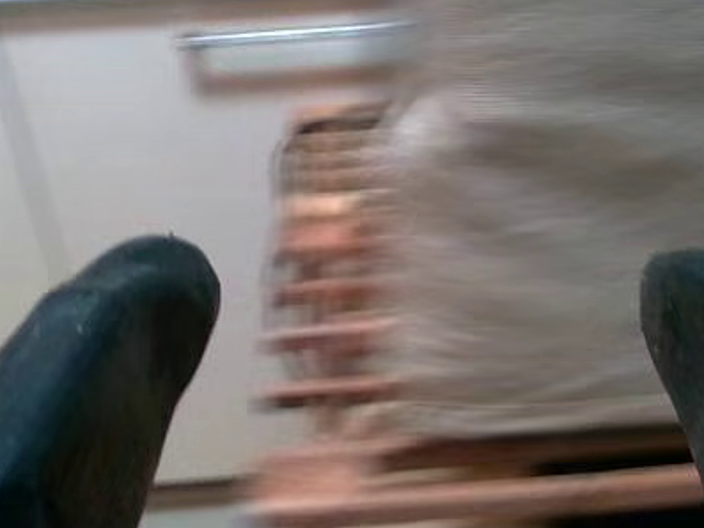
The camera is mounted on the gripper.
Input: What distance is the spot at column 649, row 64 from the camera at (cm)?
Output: 26.7 centimetres
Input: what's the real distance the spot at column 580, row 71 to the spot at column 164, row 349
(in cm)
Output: 22.9 centimetres
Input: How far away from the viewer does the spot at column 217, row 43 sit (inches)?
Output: 29.6 inches
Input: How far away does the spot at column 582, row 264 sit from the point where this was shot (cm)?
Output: 31.1 centimetres
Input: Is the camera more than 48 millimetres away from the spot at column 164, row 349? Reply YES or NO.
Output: YES
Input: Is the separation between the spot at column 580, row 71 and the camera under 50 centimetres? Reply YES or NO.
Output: YES
